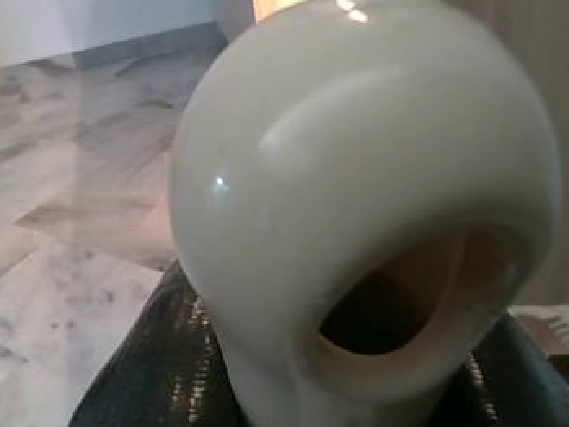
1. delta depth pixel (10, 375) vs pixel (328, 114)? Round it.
approx. 112 centimetres
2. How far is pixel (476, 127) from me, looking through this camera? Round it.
approx. 6 centimetres
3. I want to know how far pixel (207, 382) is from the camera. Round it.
approx. 6 centimetres
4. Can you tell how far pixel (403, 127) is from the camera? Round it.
approx. 6 centimetres
